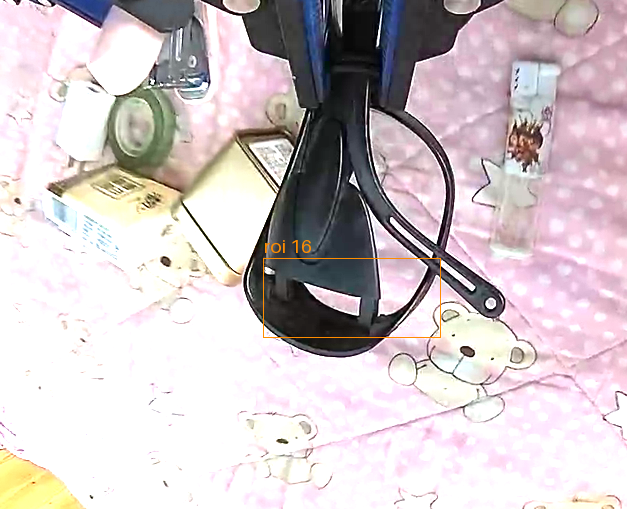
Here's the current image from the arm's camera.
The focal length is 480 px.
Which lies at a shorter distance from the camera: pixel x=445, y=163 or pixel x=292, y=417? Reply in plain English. Pixel x=445, y=163 is nearer the lens.
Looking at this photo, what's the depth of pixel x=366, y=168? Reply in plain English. 11.0 centimetres or so.
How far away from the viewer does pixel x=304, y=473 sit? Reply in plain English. Roughly 27.3 centimetres.
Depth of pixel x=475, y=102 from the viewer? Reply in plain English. Estimated at 18.3 centimetres.
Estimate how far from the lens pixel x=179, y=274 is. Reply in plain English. It's about 27.4 centimetres away.
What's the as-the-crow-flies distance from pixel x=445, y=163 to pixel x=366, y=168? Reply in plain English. They're about 9.2 centimetres apart.
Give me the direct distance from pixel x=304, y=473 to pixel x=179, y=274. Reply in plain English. Estimated: 14.1 centimetres.
